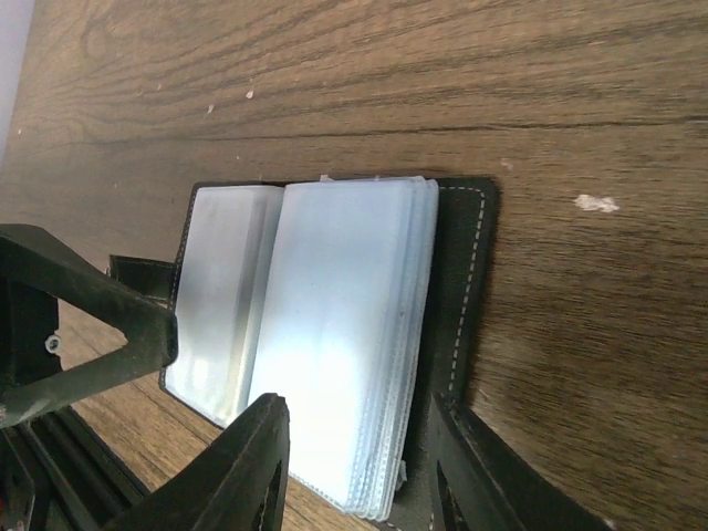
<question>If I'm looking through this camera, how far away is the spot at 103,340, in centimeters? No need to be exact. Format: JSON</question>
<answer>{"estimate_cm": 27}</answer>
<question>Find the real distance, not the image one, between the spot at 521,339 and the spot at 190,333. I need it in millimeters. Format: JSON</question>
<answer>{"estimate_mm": 142}</answer>
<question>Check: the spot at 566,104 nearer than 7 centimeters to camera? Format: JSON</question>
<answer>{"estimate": false}</answer>
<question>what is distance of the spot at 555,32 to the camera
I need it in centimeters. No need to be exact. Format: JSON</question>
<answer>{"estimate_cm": 11}</answer>
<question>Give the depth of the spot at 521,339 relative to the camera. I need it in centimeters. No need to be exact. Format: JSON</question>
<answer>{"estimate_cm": 11}</answer>
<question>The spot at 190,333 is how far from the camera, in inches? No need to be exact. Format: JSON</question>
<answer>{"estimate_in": 8}</answer>
